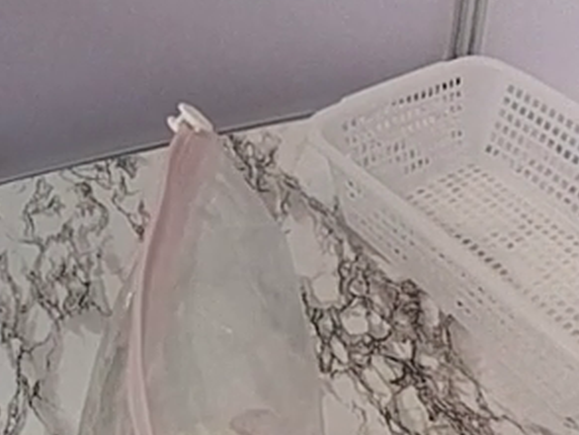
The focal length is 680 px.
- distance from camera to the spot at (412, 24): 85.5 cm
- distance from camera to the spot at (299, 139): 74.5 cm
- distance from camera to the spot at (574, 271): 60.2 cm
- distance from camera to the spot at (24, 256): 59.4 cm
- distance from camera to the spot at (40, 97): 71.8 cm
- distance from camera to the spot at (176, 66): 76.5 cm
